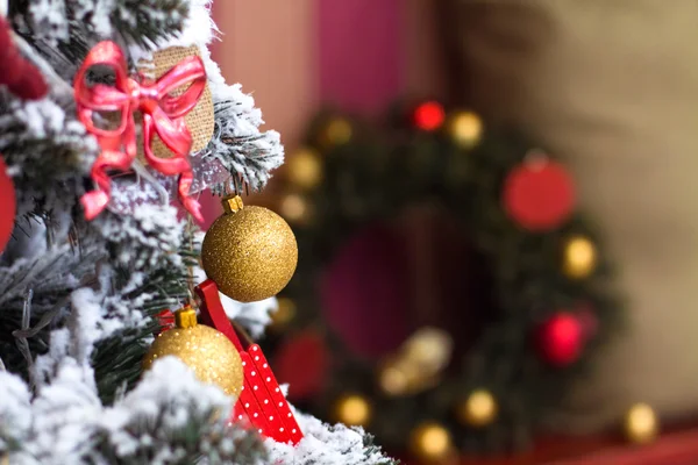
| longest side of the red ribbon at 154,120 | 120 millimeters |
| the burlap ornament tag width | 53 millimeters |
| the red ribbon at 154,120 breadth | 68 millimeters |
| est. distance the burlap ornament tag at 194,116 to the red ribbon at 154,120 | 36 millimeters |
